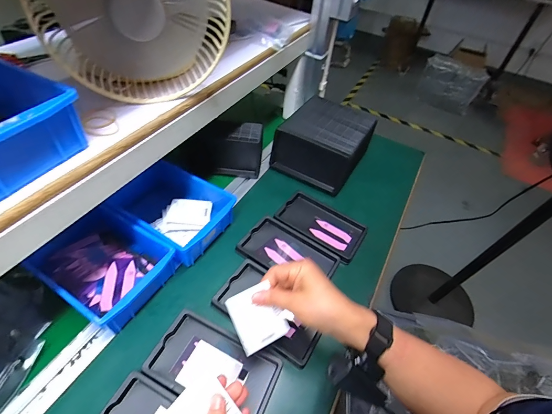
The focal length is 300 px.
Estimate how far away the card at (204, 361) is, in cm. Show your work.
Endpoints: (191, 353), (236, 380)
Physical size ≈ 7.0 cm
Size in the image = √((236 − 191)² + (380 − 353)²) = 52 px
Depth = focal length × physical size ÷ size in the image = 300 × 7.0 ÷ 52 = 40.4 cm
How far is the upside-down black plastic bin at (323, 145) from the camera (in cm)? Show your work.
Endpoints: (281, 123), (360, 159)
Physical size ≈ 19.5 cm
Size in the image = √((360 − 281)² + (159 − 123)²) = 87 px
Depth = focal length × physical size ÷ size in the image = 300 × 19.5 ÷ 87 = 67.2 cm
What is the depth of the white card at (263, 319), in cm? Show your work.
Endpoints: (246, 289), (273, 342)
Physical size ≈ 7.3 cm
Size in the image = √((273 − 246)² + (342 − 289)²) = 59 px
Depth = focal length × physical size ÷ size in the image = 300 × 7.3 ÷ 59 = 37.1 cm
